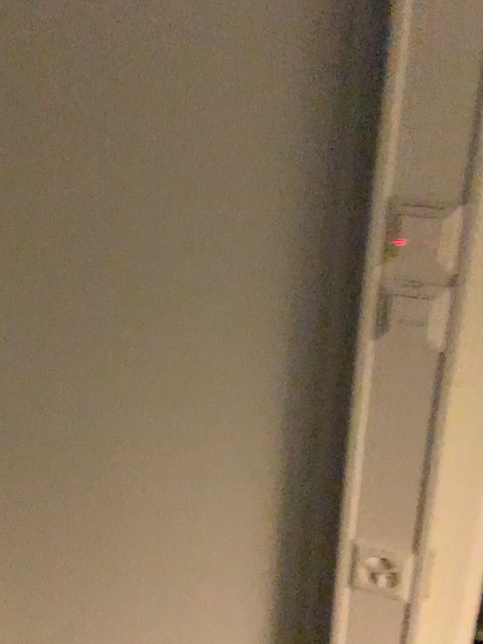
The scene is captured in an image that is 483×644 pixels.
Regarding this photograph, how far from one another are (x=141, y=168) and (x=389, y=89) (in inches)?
15.8

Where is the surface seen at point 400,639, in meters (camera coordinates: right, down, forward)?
(0.24, 0.48, 1.23)

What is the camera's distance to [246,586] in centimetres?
138

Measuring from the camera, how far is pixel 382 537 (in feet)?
3.79

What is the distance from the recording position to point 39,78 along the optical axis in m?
1.17

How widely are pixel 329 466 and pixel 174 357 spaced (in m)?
0.29

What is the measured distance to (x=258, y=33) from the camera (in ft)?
3.48

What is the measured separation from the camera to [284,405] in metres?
1.23

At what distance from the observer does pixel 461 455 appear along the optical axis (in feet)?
3.79

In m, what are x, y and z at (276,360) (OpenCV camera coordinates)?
(0.05, 0.06, 1.22)

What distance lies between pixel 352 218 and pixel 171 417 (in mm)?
455

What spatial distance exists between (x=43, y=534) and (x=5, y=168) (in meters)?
0.68

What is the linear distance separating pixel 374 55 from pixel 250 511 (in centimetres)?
73

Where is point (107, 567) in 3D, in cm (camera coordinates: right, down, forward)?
(-25, 45, 147)

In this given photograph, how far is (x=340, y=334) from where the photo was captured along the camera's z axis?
1.14 m

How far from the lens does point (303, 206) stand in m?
1.13

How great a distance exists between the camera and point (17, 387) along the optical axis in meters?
1.38
